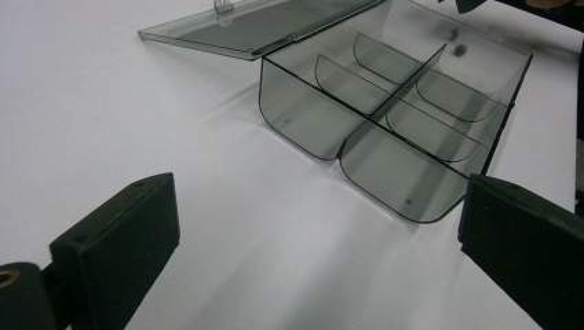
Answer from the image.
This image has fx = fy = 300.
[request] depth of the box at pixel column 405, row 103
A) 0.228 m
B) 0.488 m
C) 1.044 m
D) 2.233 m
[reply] A
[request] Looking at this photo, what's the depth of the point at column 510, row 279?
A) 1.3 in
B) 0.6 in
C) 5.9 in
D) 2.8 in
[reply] D
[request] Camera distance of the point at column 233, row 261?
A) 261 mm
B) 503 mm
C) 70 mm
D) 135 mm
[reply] D
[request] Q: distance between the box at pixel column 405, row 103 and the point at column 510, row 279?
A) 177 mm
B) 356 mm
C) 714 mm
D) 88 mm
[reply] A
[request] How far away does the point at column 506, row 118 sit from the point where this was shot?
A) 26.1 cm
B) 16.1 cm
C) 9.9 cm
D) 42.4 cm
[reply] B
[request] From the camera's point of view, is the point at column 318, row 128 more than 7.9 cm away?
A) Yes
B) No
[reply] A
